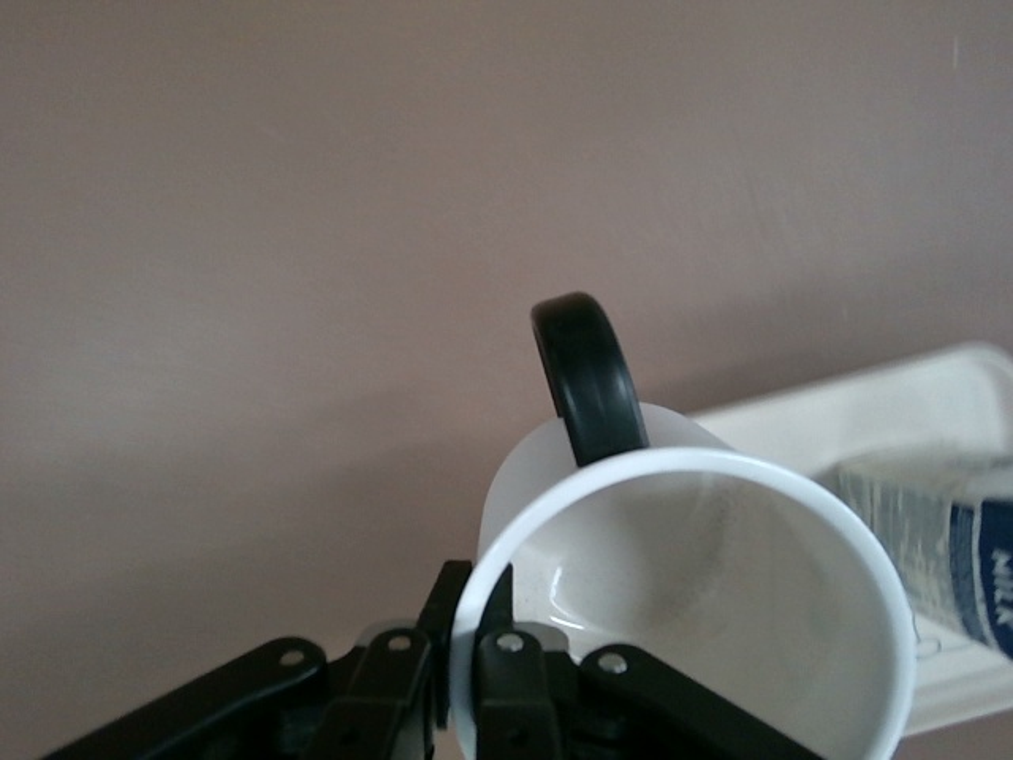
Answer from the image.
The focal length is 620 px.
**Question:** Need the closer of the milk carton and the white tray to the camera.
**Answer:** milk carton

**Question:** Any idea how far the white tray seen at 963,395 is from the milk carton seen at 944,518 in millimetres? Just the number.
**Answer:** 127

